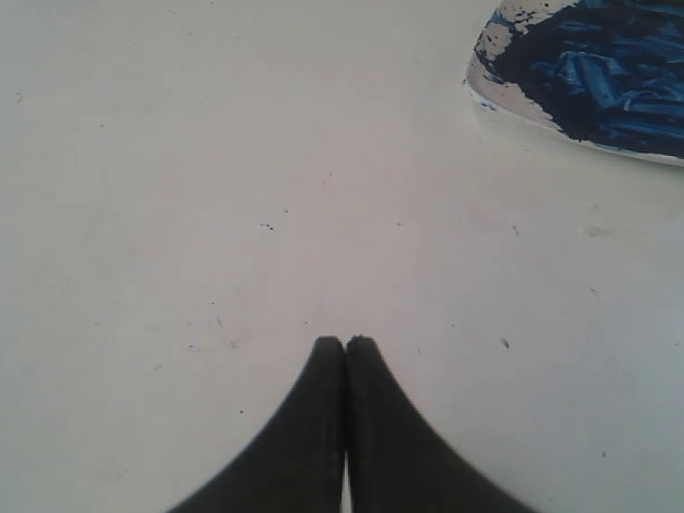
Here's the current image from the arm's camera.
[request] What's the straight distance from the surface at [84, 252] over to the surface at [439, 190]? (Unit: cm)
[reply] around 20.3 centimeters
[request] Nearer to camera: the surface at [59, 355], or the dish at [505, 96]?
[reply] the surface at [59, 355]
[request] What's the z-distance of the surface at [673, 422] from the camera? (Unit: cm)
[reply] around 22.0 centimeters
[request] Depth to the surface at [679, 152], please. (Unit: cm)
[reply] around 33.1 centimeters
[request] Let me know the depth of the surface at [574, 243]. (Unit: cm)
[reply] around 28.9 centimeters
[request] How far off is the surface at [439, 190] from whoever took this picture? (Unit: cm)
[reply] around 32.2 centimeters
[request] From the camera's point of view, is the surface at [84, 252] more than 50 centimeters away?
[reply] no
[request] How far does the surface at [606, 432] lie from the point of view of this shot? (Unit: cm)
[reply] around 21.8 centimeters
